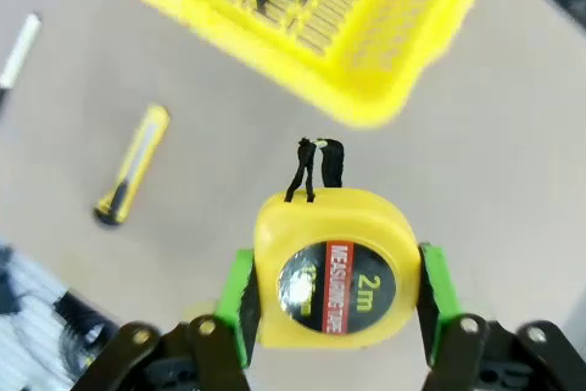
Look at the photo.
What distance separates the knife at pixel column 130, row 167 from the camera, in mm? 431 mm, roughly.
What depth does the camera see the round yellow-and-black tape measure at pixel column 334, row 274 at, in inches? Approximately 4.9 in.
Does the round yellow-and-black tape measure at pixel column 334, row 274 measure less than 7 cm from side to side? Yes
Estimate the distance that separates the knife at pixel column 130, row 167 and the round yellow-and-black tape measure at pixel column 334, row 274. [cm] approx 37.3 cm
